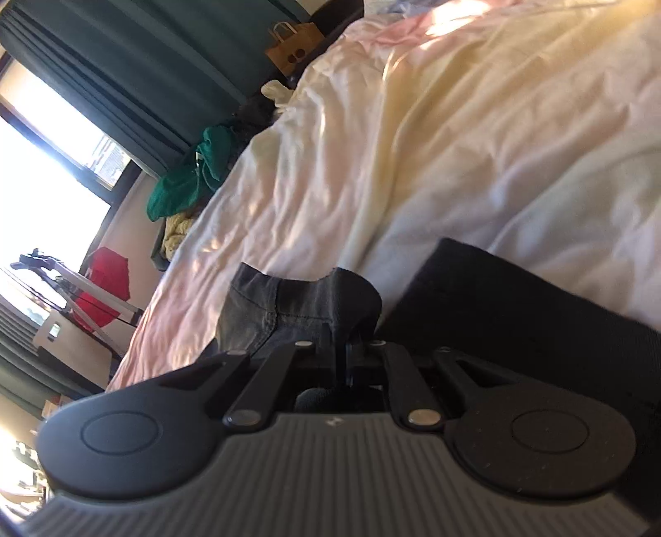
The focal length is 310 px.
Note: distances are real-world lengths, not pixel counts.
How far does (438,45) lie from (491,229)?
1.036 ft

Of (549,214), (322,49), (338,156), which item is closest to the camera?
(549,214)

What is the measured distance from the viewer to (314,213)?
30.7 cm

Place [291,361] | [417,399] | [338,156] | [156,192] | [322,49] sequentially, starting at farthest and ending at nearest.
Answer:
[156,192] → [322,49] → [338,156] → [291,361] → [417,399]

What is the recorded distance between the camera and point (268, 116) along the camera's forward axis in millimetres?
1117

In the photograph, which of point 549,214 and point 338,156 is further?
point 338,156

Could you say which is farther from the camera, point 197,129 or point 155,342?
point 197,129

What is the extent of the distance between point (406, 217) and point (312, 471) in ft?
0.626

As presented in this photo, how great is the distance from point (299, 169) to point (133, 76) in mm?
1464

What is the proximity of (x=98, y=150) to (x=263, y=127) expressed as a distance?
1.086m

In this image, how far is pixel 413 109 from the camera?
0.882 feet

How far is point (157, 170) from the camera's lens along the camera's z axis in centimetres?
131.9

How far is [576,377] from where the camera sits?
87 millimetres

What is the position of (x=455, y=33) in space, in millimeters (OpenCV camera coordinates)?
(164, -307, 315)

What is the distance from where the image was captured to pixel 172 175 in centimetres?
129.0

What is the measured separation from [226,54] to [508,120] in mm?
1682

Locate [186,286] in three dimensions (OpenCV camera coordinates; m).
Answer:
(-0.234, 0.045, 0.441)

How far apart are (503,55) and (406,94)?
0.395 ft

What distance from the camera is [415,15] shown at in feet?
1.426

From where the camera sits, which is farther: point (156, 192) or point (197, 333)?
point (156, 192)

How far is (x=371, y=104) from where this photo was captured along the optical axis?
0.359 m

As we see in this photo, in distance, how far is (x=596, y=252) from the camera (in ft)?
0.371

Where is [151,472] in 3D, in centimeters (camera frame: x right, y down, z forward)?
(-3.2, 3.7, 3.6)
